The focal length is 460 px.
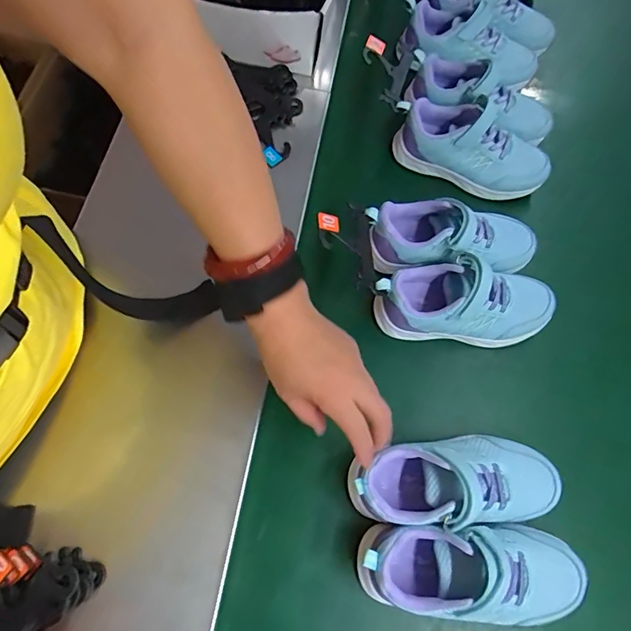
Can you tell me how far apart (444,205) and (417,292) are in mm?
97

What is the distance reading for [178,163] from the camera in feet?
0.968

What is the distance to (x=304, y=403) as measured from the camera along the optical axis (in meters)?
0.367

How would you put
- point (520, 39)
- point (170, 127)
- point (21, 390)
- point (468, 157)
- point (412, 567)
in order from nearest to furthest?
point (170, 127) < point (21, 390) < point (412, 567) < point (468, 157) < point (520, 39)

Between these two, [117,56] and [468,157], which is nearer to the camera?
[117,56]

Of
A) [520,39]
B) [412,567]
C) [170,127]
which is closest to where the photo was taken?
[170,127]

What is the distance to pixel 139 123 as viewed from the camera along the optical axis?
0.930 feet

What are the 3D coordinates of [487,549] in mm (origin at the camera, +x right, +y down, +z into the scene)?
(134, 182, 359)

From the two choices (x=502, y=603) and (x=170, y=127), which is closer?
(x=170, y=127)

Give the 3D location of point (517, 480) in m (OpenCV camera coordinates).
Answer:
(0.182, 0.148, 0.415)

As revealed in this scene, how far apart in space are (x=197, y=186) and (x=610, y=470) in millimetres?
930

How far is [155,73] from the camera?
0.859 feet

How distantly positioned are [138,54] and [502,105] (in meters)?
0.459

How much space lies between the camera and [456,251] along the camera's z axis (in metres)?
0.473

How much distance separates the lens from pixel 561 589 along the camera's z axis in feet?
1.264

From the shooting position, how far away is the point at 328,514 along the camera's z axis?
45.1cm

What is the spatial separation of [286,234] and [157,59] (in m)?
0.137

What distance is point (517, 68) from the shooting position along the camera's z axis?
0.617 meters

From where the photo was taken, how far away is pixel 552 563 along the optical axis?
389 millimetres

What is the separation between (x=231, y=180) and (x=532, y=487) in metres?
0.367

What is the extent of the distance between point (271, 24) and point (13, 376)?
1.551 ft

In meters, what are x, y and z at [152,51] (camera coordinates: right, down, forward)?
(-0.091, -0.147, 0.255)

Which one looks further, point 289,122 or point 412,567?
point 289,122
